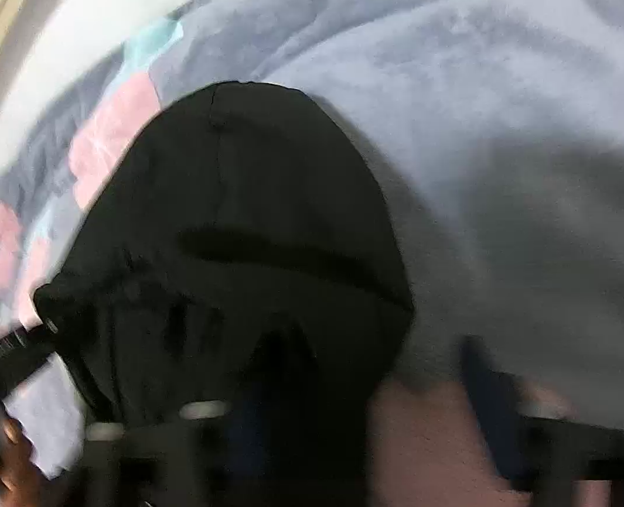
(1) does the point at (526, 435) sit closer to the lens than the point at (535, 373) does
(yes/no)
Solution: yes
(2) Calculate the distance from the point at (341, 51) to the point at (544, 433).
Solution: roughly 214 mm
(3) Give me the direct distance from the point at (526, 435) to the point at (535, 373).
Solution: roughly 50 mm
(4) What's the depth of the point at (544, 433) in this frame?
Solution: roughly 56 mm
(5) What's the camera-distance offset of the point at (341, 51) beyond the point at (259, 193)?
Solution: roughly 55 mm
(6) What distance separates the point at (206, 239) from the camera?
Solution: roughly 141 mm
(7) What is the distance between the camera and the point at (447, 435)?
Solution: roughly 110 mm
